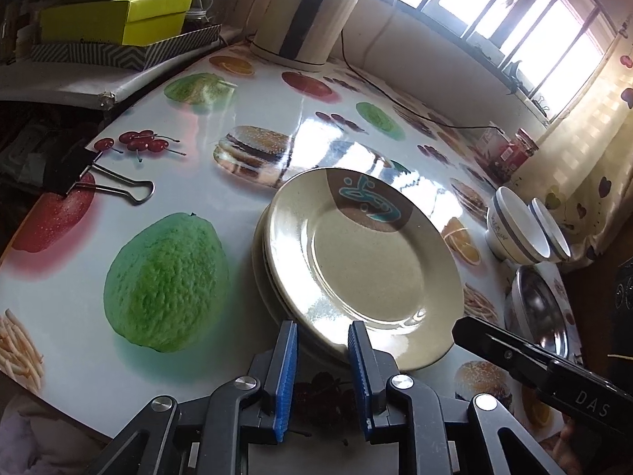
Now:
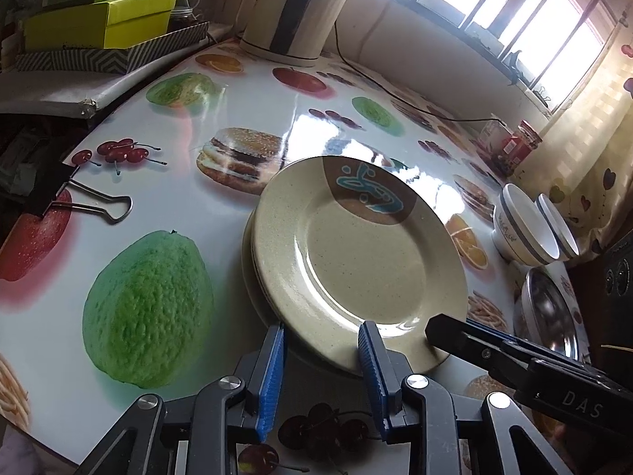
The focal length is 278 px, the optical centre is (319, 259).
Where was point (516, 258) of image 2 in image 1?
[508, 256]
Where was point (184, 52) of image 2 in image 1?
[198, 52]
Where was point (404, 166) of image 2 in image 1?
[404, 169]
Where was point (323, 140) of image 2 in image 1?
[328, 140]
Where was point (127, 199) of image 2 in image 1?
[149, 183]
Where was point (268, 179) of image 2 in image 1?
[278, 175]
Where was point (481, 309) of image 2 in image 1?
[473, 300]
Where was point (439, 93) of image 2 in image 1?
[439, 100]
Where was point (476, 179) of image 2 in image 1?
[472, 183]
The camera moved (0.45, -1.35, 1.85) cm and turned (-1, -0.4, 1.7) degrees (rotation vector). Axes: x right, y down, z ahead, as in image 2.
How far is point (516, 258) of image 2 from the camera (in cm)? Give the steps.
Same point in image 1: (508, 256)
Lens distortion: too large to triangulate
Depth by eye ≈ 25.8 cm
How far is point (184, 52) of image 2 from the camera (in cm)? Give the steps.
Same point in image 1: (198, 52)
Lens distortion: too large to triangulate
Depth by eye ≈ 32.2 cm
